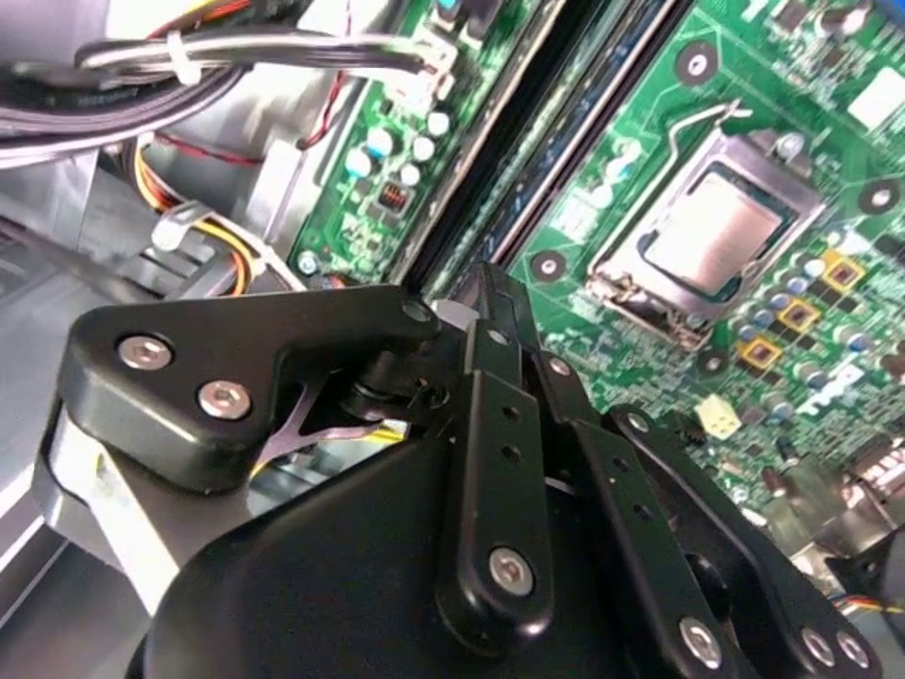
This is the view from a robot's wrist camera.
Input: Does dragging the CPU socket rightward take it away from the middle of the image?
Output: yes
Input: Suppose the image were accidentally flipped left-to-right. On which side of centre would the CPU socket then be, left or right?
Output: left
